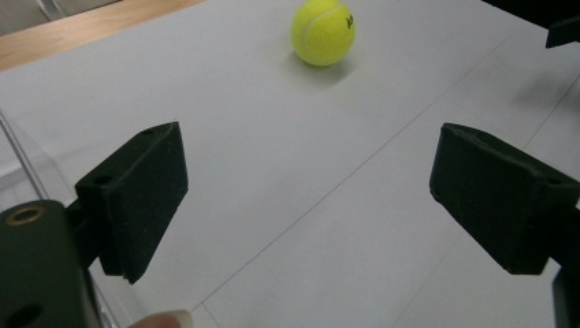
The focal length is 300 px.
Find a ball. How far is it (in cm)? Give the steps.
Pixel: (323, 32)
Opposite edges: (290, 33), (354, 33)
Apparent size = 354 - 290 = 64 px
Actual size ≈ 6.4 cm
Distance = focal length * actual size / apparent size = 300 * 6.4 / 64 = 30.0 cm
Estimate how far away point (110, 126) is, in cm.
25.7
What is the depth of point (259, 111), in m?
0.282
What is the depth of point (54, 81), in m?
0.284
